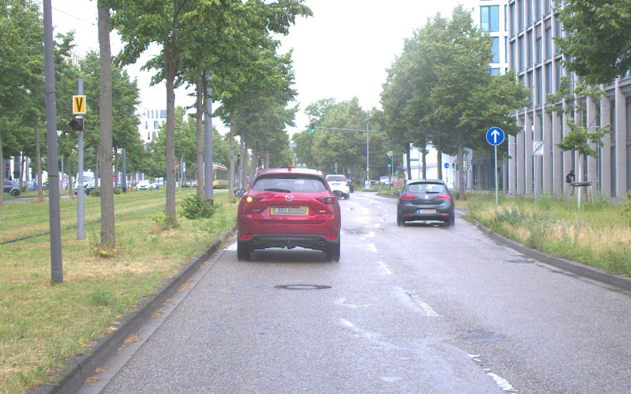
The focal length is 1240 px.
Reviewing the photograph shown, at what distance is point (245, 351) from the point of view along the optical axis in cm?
1086

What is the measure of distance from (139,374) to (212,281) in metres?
8.43

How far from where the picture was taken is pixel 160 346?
36.6 feet

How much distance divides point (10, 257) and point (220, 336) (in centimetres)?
1069

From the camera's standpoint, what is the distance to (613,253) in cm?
2066

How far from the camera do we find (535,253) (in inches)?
990

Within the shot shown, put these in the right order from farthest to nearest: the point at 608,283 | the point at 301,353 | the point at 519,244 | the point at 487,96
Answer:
the point at 487,96 > the point at 519,244 > the point at 608,283 > the point at 301,353

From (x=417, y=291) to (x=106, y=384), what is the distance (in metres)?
8.05

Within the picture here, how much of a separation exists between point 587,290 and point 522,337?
18.1 feet

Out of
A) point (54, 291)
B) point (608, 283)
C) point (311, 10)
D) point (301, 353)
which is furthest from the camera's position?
point (311, 10)

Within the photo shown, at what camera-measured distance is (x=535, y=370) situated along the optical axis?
32.9 ft

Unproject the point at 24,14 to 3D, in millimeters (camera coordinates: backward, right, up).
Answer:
(-58385, -13726, 8565)

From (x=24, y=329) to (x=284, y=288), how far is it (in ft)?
20.9

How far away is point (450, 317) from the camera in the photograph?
534 inches

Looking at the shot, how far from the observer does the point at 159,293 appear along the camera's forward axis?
14.2m

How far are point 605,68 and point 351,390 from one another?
22.7 m

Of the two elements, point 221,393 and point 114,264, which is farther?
point 114,264

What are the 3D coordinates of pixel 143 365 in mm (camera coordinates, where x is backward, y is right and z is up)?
(-9966, -1388, -1349)

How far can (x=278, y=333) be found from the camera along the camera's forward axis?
12243 mm

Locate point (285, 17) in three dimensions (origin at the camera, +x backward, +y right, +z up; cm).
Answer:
(-2991, -72, 430)

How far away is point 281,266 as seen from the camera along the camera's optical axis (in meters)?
20.7

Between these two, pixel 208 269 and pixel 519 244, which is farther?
pixel 519 244

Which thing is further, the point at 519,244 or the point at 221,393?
the point at 519,244
